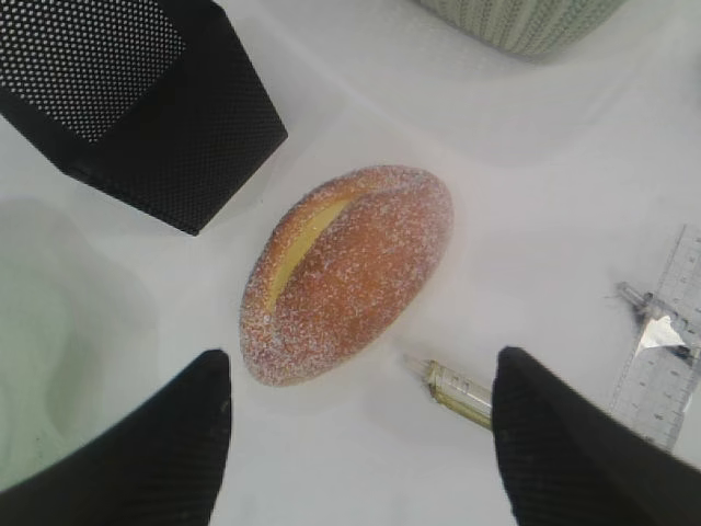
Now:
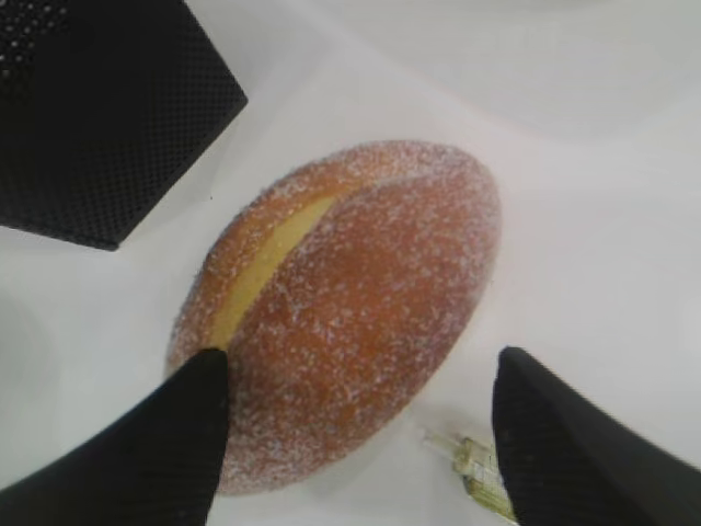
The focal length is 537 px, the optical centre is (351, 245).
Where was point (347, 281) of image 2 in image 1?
[356, 247]
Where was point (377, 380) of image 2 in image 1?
[372, 304]
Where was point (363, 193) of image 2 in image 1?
[366, 197]
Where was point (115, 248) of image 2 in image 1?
[197, 233]
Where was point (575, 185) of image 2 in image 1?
[507, 194]
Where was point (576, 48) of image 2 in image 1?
[510, 102]
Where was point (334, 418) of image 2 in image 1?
[347, 325]
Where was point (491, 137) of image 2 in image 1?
[452, 161]
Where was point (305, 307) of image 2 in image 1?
[331, 261]
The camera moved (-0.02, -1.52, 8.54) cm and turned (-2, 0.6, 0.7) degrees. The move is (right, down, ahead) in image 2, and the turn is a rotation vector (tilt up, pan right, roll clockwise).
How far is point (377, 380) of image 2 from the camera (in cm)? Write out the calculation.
Same point in image 1: (372, 304)
Lens distortion: small
With the camera's turn undone = (372, 304) rotated by (2, -0.6, -0.7) degrees = (367, 285)
Shift in y = 285 − 380 = -95 px
Pixels from centre = 285 − 245 = 40 px
Depth = (focal length × move down − pixels from centre × move ahead) ÷ shift = (537 × (-1.52) − 40 × 8.54) ÷ (-95) = (-816.24 − 341.6) ÷ (-95) = -1157.84 ÷ (-95) = 12.2 cm
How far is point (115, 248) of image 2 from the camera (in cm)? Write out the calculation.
Same point in image 1: (197, 233)
Lens distortion: small
With the camera's turn undone = (197, 233) rotated by (2, -0.6, -0.7) degrees = (190, 216)
Shift in x = 190 − 115 = 75 px
Pixels from centre = 190 − 351 = -161 px
Depth = (focal length × move right − pixels from centre × move ahead) ÷ shift = (537 × (-0.02) − (-161) × 8.54) ÷ 75 = (-10.74 − (-1374.94)) ÷ 75 = 1364.2 ÷ 75 = 18.2 cm
